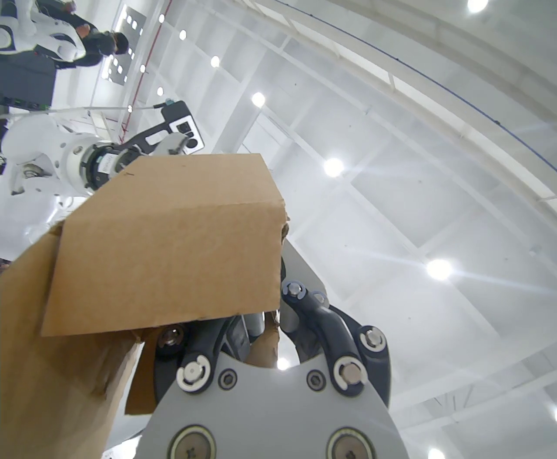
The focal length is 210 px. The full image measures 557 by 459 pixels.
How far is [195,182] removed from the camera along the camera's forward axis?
0.088 meters

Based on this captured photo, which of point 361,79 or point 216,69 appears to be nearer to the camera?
point 361,79

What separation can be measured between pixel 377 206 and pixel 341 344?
16.670 ft

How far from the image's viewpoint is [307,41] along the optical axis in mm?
4586

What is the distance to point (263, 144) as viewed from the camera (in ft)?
19.518

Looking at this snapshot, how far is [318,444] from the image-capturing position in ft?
0.159

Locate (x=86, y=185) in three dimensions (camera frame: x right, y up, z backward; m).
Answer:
(-0.216, 0.058, -0.233)

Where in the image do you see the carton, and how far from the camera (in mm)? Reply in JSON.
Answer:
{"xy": [166, 244], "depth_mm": 66}

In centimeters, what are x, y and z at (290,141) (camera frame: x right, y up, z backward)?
(51.2, 250.7, -557.8)

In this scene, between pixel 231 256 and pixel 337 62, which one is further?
pixel 337 62

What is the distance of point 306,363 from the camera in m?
0.068

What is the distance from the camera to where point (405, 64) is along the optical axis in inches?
144.01

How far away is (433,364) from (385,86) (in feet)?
18.737

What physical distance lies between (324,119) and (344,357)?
19.354 ft

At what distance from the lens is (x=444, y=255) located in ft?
12.804

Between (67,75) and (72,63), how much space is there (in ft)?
18.380

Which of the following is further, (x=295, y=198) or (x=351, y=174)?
(x=295, y=198)

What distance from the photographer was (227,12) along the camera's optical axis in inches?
205.98
